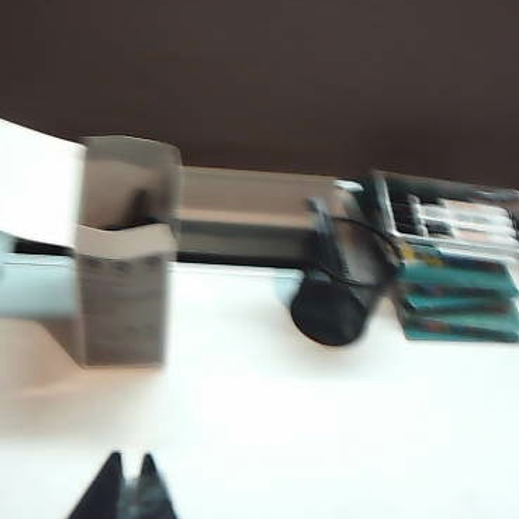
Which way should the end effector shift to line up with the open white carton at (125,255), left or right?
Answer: Confirmed: left.
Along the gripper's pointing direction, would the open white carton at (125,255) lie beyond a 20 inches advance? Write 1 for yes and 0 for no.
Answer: 0
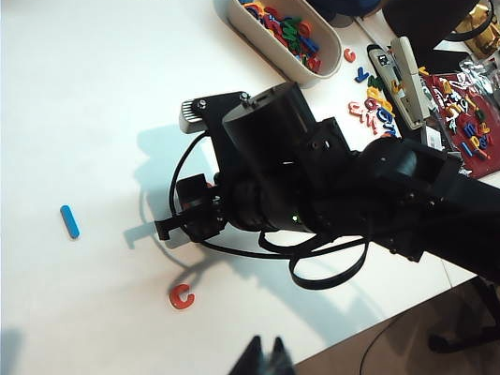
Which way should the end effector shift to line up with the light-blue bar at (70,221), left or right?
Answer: Confirmed: left.
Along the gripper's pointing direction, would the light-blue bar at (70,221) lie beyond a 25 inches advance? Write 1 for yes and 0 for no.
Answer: 0
